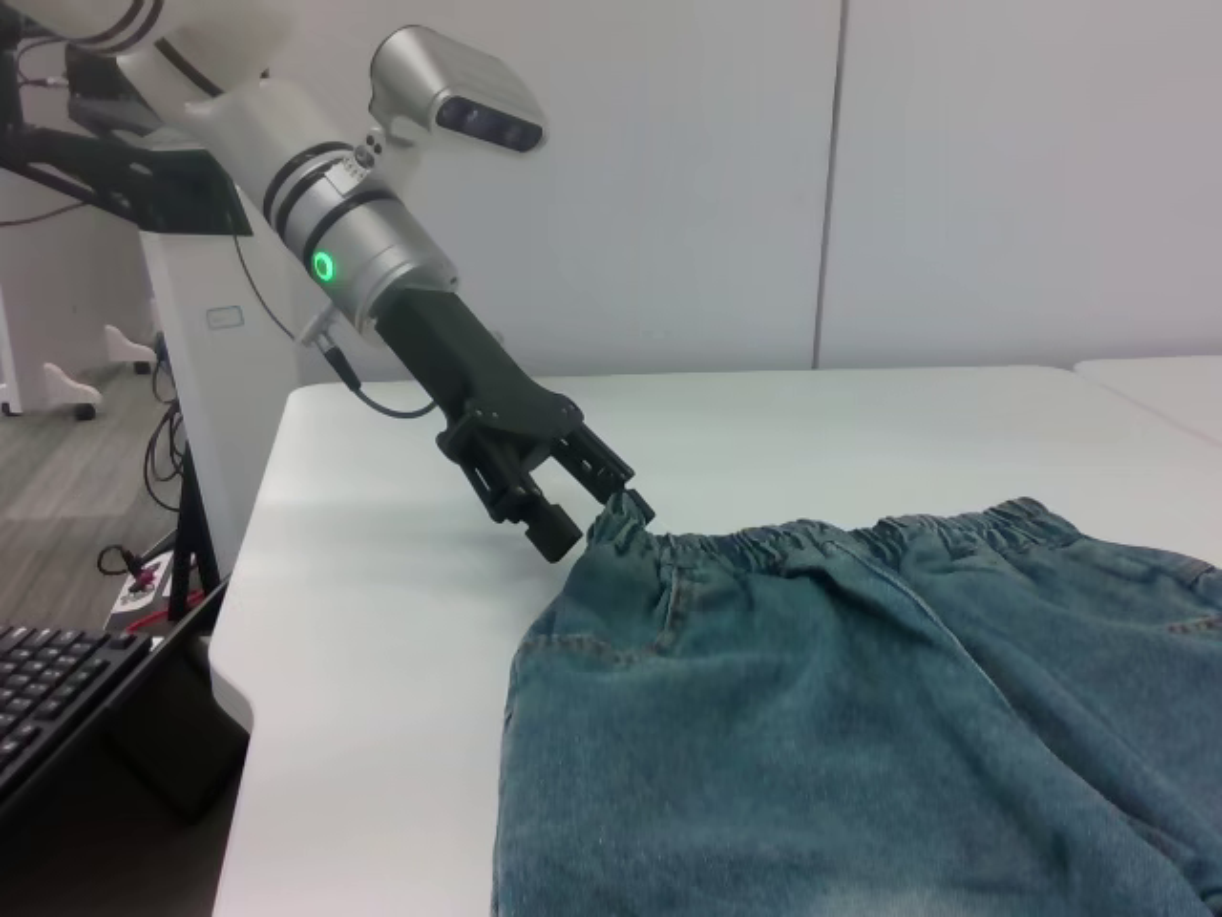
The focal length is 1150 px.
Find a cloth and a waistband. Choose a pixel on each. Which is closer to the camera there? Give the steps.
Cloth: pixel (919, 715), depth ≈ 42.6 cm
Waistband: pixel (1020, 524), depth ≈ 55.8 cm
Depths: 42.6 < 55.8
Answer: cloth
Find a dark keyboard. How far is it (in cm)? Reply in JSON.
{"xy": [48, 660], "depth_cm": 72.0}
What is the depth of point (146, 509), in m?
2.208
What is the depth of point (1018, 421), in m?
0.776
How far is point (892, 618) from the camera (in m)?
0.476
